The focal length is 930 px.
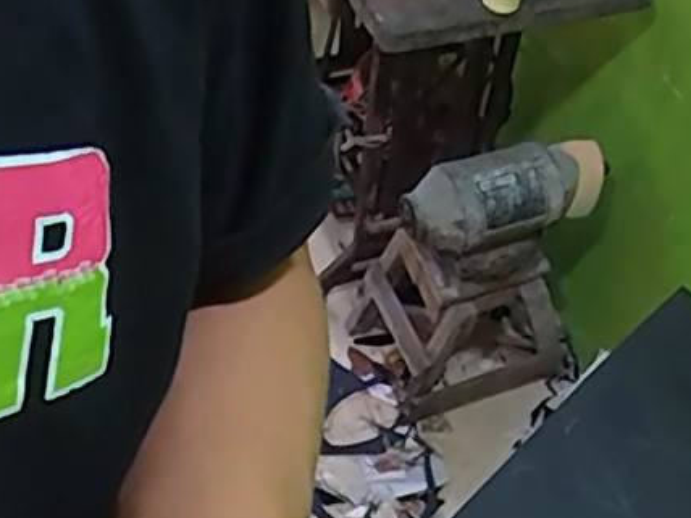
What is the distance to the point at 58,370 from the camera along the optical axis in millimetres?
236

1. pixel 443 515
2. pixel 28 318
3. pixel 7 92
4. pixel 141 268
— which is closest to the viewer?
pixel 7 92

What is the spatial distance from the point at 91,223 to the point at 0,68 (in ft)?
0.15

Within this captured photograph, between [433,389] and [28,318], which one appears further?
[433,389]

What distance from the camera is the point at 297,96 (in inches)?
12.11

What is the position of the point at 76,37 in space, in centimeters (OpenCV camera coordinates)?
(-6.1, -5.0, 21.2)

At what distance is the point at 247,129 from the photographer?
0.29 m

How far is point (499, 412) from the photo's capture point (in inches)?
61.94

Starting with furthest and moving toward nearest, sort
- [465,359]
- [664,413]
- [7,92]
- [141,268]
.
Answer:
[465,359] → [664,413] → [141,268] → [7,92]

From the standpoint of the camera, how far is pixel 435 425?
153.3 cm

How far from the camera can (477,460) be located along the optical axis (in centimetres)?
148.4

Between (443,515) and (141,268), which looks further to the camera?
(443,515)

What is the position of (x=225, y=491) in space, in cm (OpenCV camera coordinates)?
(-3.1, 6.1, 24.6)

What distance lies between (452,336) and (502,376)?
0.860 ft

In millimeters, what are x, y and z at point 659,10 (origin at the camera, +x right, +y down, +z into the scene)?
(438, -347, 1265)

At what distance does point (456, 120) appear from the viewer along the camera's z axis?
1562mm

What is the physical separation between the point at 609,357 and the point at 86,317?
0.62 metres

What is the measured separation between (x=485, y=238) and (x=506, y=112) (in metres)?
0.46

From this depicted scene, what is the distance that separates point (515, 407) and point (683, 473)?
87.4 cm

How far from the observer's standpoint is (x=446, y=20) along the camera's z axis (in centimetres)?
115.0

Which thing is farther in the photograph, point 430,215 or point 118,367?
point 430,215

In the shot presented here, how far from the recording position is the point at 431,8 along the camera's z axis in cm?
115.9
